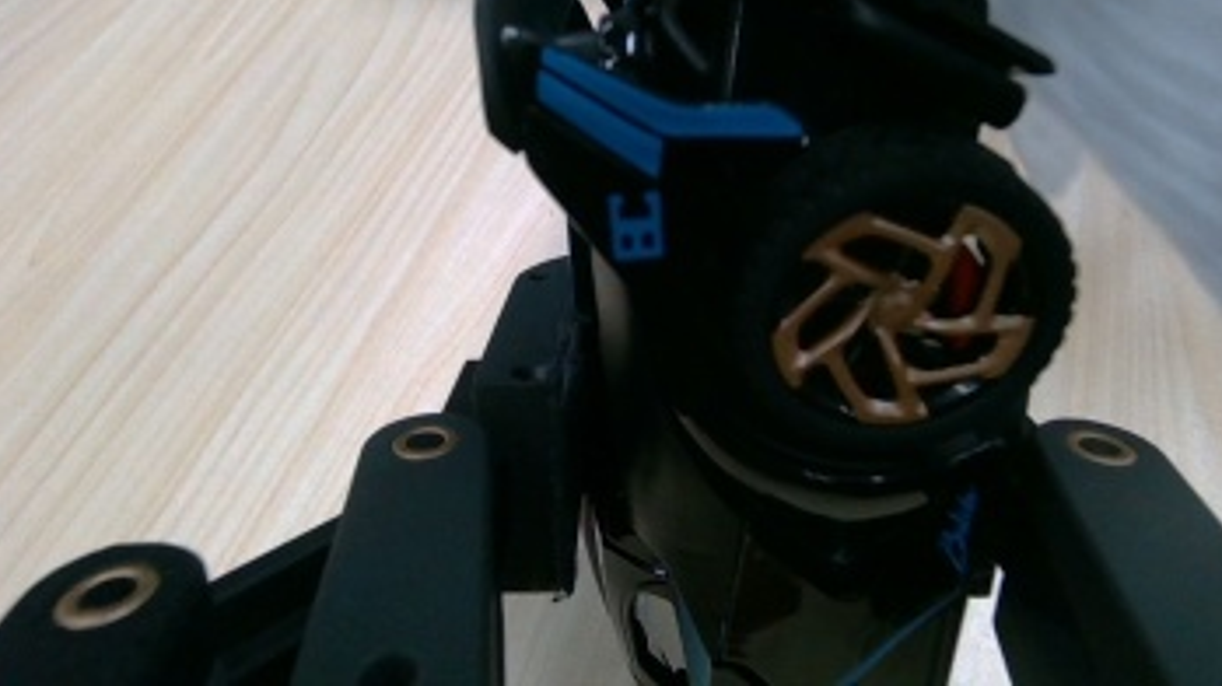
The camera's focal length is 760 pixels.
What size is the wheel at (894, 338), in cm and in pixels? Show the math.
Real span ≈ 3.2 cm
Opposite edges: (874, 485), (923, 138)
Apparent span = √((923 − 874)² + (485 − 138)²) = 350 px
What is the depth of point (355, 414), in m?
0.209
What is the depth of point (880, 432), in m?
0.067
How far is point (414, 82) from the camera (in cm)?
27.5
